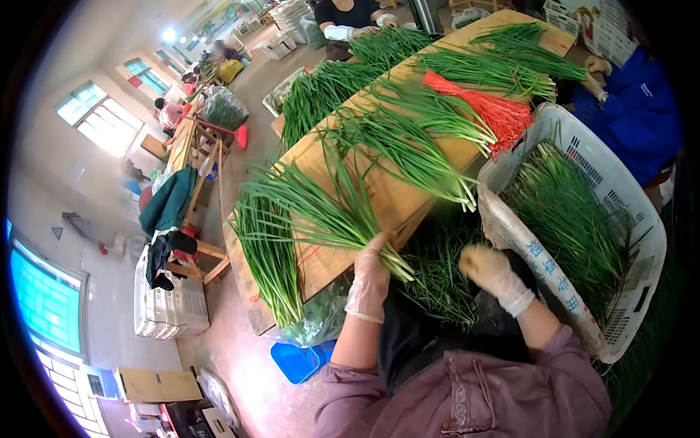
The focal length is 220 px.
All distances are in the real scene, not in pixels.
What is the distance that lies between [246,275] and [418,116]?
2.152 ft

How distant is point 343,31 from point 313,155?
0.991 m

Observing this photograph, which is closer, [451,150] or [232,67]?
[451,150]

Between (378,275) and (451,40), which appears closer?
(378,275)

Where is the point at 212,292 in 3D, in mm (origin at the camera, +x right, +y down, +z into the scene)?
(-1122, 650, 1494)

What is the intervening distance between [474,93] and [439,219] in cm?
47.1

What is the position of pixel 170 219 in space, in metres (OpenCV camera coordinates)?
(-1.084, 0.043, 1.031)

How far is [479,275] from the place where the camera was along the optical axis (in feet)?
1.150

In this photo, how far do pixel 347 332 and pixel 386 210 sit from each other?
10.57 inches

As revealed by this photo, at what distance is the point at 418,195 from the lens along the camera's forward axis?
471mm

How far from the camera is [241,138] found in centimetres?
195.2

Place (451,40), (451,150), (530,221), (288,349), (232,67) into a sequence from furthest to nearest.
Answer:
(232,67) → (288,349) → (451,40) → (530,221) → (451,150)

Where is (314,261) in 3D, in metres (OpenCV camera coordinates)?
(-0.083, 0.115, 0.513)

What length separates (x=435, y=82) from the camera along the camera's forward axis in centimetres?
53.5

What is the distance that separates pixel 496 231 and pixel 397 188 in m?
0.310

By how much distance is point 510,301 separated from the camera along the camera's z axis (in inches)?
11.56

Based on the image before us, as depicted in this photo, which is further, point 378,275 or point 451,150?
point 451,150

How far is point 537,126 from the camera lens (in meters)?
0.470

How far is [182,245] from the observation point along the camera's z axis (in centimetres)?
94.4

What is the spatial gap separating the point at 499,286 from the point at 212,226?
6.518ft

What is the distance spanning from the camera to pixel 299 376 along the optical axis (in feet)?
2.718

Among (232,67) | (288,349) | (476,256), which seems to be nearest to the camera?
(476,256)

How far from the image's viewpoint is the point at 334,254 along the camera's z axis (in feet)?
1.636
